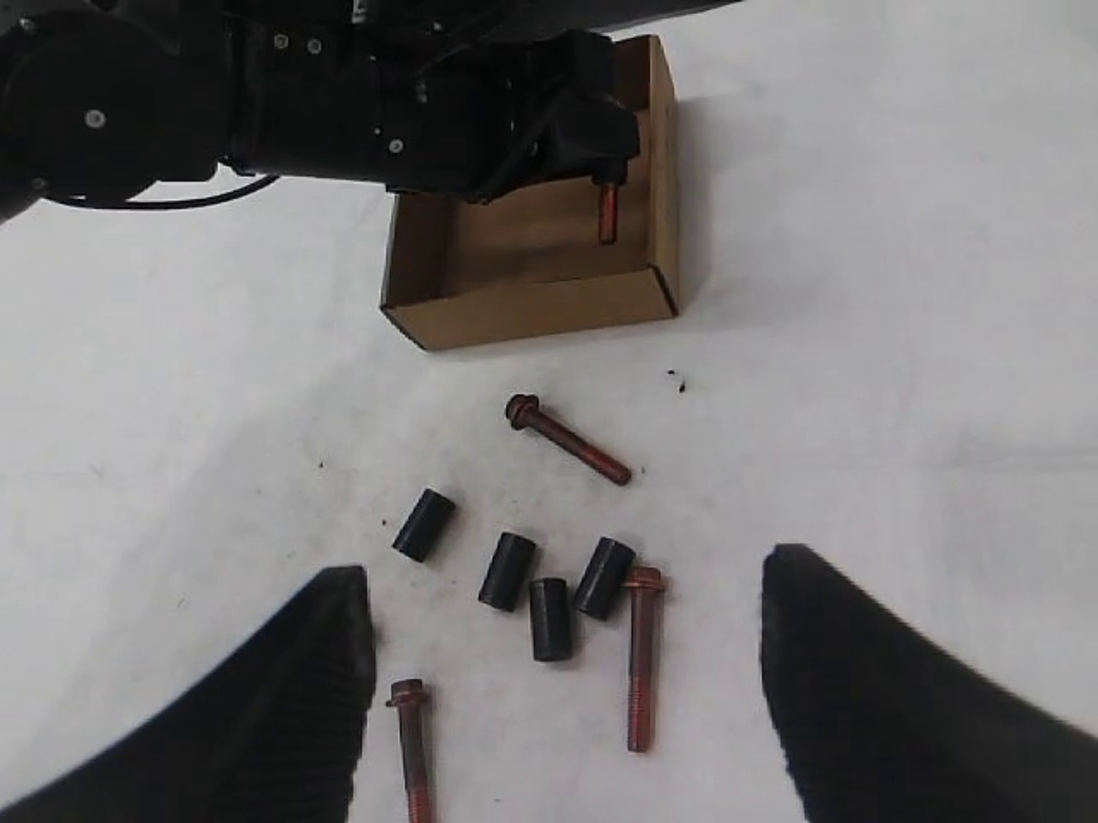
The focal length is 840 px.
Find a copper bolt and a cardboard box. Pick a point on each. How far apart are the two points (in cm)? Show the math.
Copper bolt: at (524, 407), depth ≈ 44.0 cm
Cardboard box: at (517, 266), depth ≈ 49.8 cm
Difference across the image ≈ 8.2 cm
Depth difference = 49.8 - 44.0 = 5.8 cm
Total distance = √(difference across the image² + depth difference²) = √(8.2² + 5.8²) = 10.0 cm
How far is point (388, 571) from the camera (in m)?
0.441
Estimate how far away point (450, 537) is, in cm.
43.8
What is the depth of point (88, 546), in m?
0.517
